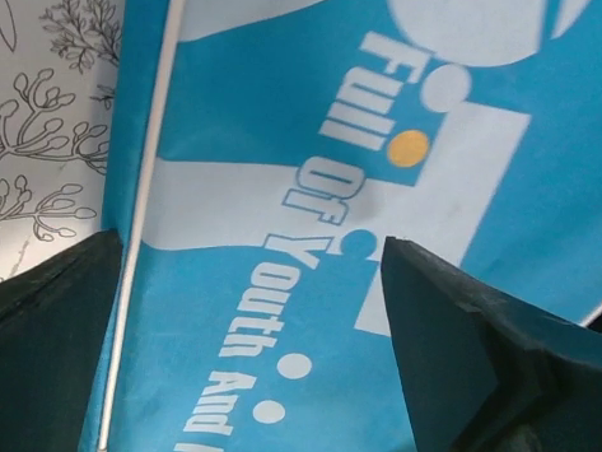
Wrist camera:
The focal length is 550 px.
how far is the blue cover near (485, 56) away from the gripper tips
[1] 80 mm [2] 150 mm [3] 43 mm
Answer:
1
